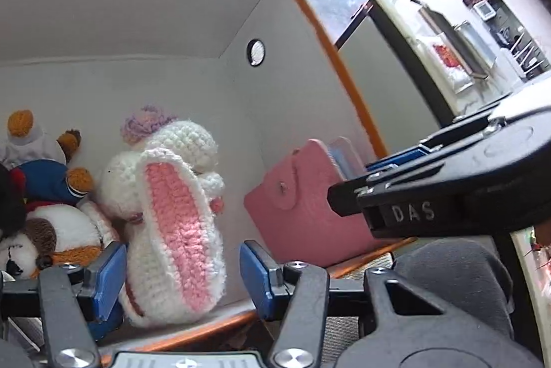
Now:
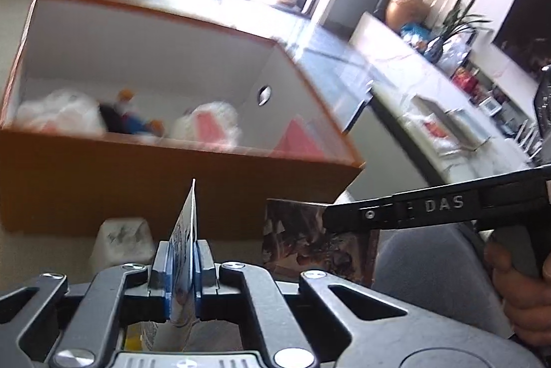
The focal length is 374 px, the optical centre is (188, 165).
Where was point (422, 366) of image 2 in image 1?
on the gripper
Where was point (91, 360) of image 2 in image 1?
on the gripper
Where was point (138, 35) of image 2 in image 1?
out of view
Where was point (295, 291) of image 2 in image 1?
on the gripper
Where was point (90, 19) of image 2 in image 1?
out of view
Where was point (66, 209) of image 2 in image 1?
out of view
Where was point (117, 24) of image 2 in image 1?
out of view
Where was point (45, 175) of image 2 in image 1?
out of view
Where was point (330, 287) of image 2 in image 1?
on the gripper
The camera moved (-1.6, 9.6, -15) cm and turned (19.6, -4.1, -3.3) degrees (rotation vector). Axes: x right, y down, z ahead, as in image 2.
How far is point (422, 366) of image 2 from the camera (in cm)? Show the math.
Match in image 1: it moves with the camera, so can't triangulate
Estimated depth: about 5.1 cm
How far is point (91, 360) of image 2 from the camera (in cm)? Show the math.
Match in image 1: it moves with the camera, so can't triangulate
Estimated depth: about 5.9 cm
